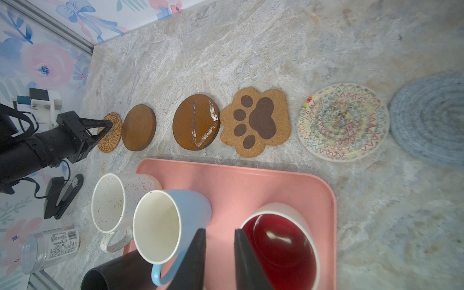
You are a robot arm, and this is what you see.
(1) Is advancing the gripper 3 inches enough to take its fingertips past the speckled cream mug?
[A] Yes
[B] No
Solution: [B] No
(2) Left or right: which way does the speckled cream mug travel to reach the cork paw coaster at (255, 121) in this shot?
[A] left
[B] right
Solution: [B] right
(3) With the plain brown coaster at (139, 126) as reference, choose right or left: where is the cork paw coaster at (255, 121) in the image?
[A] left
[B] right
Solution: [B] right
